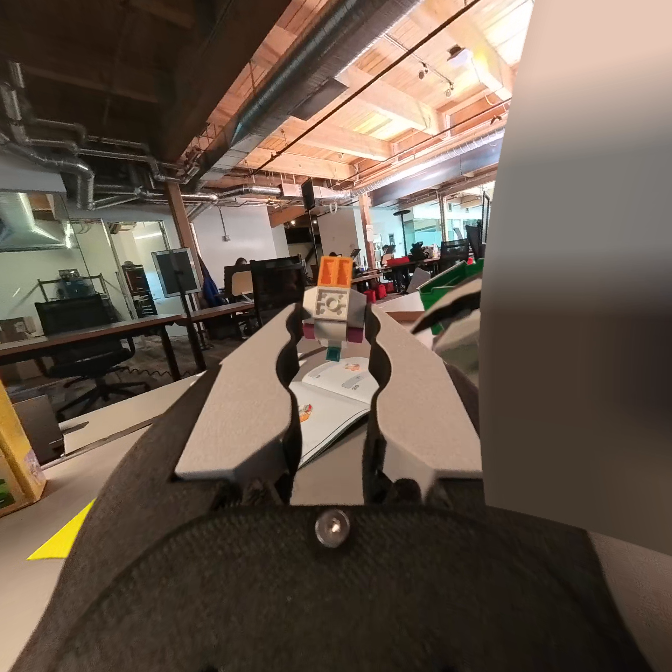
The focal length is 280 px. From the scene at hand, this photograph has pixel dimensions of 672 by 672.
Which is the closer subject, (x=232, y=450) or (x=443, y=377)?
(x=232, y=450)

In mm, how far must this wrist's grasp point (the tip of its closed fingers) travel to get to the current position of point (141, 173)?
5899

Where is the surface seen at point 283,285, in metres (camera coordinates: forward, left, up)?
(2.254, 0.421, 0.407)

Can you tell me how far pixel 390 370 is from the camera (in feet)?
0.306

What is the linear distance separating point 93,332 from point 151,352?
3441 mm

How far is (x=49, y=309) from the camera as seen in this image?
2.396 meters

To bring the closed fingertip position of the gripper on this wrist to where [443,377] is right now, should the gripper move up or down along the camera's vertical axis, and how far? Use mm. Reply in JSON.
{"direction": "down", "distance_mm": 28}

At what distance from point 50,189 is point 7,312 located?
6.823ft

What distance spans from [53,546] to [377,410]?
0.939 ft

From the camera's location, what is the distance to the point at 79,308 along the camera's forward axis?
251.2 cm

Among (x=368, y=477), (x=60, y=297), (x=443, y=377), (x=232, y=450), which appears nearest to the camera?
(x=232, y=450)

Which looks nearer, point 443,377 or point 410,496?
point 410,496

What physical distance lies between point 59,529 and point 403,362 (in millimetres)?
307

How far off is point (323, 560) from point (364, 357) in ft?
1.554

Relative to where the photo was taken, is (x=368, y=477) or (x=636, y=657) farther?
(x=368, y=477)

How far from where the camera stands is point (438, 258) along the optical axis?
14.661 feet

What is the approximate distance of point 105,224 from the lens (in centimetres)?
497.4

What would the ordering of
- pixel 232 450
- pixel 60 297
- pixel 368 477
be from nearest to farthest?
pixel 232 450
pixel 368 477
pixel 60 297

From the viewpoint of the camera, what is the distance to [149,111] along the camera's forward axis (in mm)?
3860

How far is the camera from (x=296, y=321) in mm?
121

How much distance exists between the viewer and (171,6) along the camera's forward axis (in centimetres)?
236.2

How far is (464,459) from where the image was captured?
0.066 metres

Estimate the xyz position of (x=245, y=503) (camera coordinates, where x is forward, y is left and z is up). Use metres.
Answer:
(0.063, 0.020, -0.038)

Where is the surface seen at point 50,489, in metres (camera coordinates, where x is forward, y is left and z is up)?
(0.275, 0.278, -0.150)

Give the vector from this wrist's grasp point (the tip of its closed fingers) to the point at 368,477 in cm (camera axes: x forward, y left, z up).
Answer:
(6.8, -2.5, -12.6)

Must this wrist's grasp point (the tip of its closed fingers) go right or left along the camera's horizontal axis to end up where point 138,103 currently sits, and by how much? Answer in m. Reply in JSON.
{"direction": "left", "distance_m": 2.583}

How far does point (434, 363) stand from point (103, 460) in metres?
0.388
